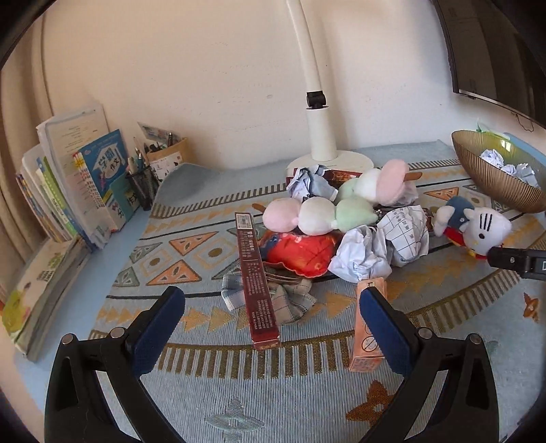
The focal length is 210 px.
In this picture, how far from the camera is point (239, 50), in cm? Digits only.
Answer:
30.4
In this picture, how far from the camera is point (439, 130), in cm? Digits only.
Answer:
37.1
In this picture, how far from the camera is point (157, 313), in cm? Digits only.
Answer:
7.5
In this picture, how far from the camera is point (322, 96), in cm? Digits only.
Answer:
30.9
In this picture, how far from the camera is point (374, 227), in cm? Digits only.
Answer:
17.2
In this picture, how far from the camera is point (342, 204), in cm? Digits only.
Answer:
19.6
